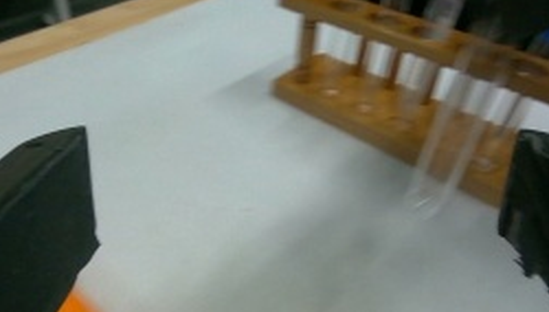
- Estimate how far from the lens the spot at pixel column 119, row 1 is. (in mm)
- 2024mm
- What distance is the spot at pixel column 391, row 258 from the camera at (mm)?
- 270mm
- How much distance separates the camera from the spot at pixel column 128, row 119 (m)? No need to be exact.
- 0.35m
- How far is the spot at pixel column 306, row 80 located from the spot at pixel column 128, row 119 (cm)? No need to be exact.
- 14cm
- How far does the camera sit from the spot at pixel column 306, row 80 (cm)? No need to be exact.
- 38cm
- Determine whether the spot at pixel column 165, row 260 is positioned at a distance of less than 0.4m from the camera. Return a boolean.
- true
